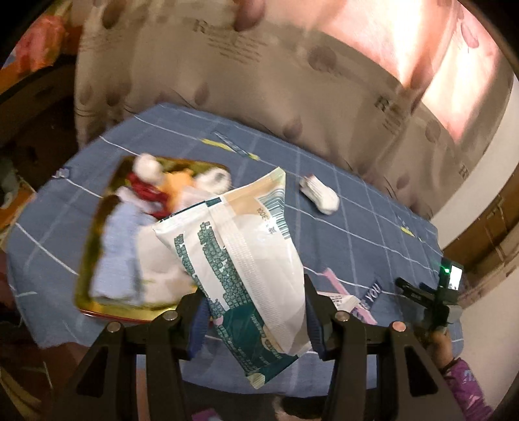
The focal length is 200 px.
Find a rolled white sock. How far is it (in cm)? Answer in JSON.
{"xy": [319, 194], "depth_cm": 35.7}
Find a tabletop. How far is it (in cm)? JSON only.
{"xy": [357, 239], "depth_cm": 36.7}
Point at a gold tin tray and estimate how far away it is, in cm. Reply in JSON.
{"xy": [97, 227], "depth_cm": 17.2}
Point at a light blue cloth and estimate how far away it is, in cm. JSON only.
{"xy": [114, 259], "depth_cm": 16.9}
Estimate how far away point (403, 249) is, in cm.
41.3
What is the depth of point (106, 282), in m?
0.151
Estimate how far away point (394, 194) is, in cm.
62.2
